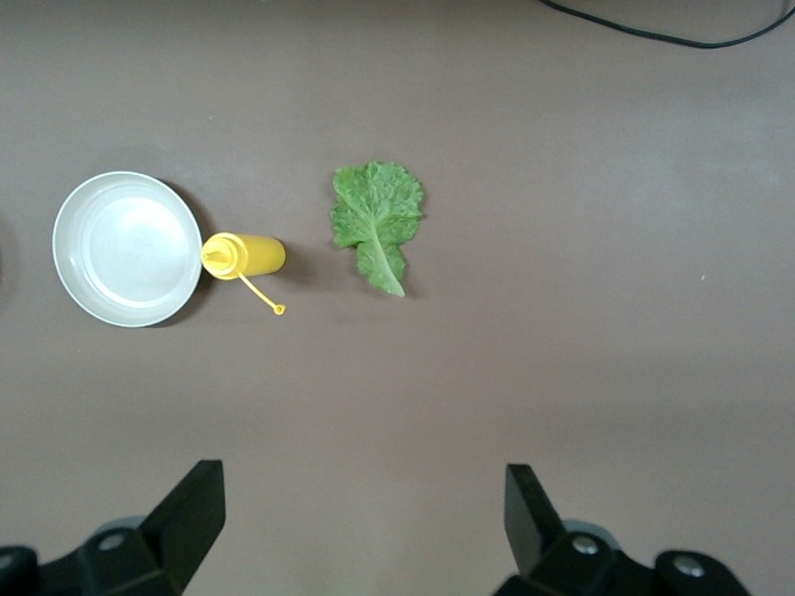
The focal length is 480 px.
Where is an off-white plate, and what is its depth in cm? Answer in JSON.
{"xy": [127, 248], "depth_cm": 63.0}
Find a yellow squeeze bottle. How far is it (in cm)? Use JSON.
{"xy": [249, 256], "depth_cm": 49.2}
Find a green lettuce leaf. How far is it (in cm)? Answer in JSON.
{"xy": [377, 219], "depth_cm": 59.2}
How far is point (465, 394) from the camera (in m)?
0.631
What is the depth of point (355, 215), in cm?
59.8
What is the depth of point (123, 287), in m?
0.635
